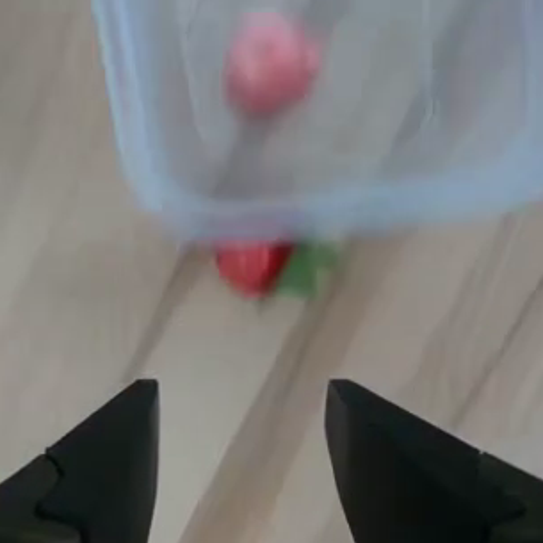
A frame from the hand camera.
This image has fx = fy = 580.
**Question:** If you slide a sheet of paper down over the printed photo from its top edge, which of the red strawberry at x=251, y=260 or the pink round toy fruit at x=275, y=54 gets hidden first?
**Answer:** the pink round toy fruit

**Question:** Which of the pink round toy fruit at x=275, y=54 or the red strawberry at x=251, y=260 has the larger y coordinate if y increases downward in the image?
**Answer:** the red strawberry

